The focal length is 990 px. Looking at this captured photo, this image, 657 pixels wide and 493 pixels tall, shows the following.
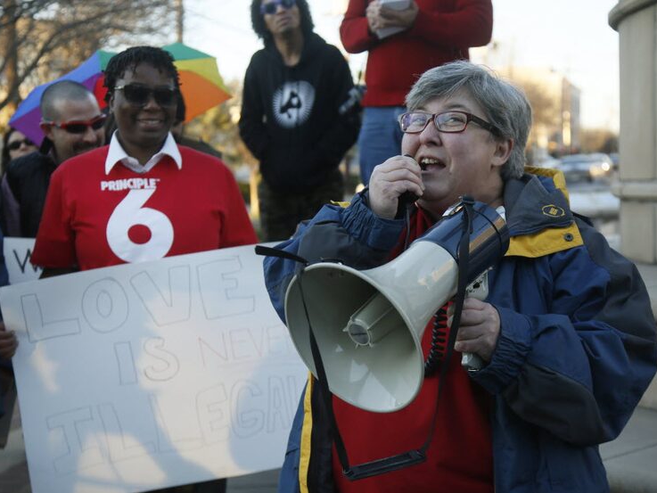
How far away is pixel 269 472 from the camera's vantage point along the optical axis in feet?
15.8

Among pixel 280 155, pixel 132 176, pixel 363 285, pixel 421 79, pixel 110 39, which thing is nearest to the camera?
pixel 363 285

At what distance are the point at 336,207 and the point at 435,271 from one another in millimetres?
592

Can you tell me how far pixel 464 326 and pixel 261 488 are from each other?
279cm

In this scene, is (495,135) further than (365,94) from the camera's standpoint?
No

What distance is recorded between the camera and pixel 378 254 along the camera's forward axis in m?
2.30

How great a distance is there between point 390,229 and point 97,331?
178 centimetres

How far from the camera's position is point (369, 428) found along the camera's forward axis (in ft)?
7.63

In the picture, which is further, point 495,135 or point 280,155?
point 280,155

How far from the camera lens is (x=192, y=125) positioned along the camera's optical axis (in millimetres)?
27716

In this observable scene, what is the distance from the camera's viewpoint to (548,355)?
6.88 feet

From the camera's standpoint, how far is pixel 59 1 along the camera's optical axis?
11.5 metres

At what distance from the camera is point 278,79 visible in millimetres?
5569

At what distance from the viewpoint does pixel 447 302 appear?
2.05m

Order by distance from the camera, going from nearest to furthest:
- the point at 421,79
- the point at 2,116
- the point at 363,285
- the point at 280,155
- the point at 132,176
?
the point at 363,285
the point at 421,79
the point at 132,176
the point at 280,155
the point at 2,116

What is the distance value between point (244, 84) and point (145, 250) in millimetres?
2334

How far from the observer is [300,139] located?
550cm

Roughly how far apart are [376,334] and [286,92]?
3.67m

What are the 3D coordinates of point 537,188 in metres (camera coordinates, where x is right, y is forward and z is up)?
(0.51, 2.40, 0.14)

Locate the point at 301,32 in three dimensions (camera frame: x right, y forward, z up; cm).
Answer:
(-15, 557, 121)

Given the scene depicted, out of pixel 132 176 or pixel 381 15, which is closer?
pixel 132 176

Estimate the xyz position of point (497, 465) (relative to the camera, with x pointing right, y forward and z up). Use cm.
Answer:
(38, 219, -49)

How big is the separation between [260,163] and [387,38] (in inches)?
48.3
